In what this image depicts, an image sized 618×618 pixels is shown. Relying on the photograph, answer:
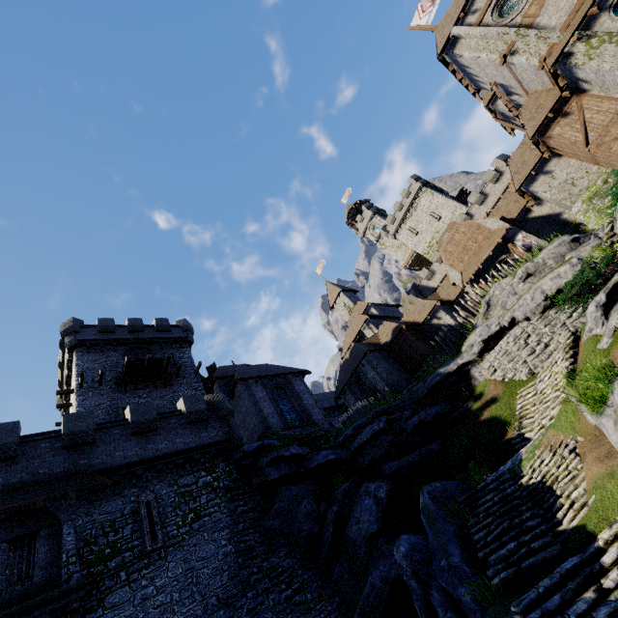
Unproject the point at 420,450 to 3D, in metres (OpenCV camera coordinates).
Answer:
(6.43, 8.16, 17.83)

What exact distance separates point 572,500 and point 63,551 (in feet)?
60.5

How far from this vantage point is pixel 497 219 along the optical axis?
26.6 m

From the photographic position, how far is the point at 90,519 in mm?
13828

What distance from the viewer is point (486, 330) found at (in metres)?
19.2

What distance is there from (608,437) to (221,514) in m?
16.5

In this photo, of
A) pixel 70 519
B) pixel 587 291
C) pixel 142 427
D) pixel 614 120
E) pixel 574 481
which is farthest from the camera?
pixel 614 120

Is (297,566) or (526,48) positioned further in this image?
(526,48)

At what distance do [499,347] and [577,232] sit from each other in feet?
46.3

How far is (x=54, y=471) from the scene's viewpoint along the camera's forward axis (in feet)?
47.3

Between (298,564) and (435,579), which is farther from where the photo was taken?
(298,564)

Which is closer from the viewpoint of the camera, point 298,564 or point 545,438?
point 545,438

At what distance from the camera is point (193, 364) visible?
103ft

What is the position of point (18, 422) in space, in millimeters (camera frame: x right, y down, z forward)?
(-14093, 5511, 15008)

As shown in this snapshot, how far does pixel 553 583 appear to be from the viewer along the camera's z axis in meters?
7.03

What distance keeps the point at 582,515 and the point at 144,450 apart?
18.5m

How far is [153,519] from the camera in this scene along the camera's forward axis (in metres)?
14.7

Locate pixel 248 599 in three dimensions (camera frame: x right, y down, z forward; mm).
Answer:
(-2655, 12765, 13594)

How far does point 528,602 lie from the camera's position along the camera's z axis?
22.6 feet

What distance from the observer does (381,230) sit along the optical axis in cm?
5988

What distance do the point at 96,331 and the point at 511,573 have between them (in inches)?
1311

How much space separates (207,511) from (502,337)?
19.4 metres

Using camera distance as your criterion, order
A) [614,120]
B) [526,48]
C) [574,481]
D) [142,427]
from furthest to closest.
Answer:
[526,48], [614,120], [142,427], [574,481]
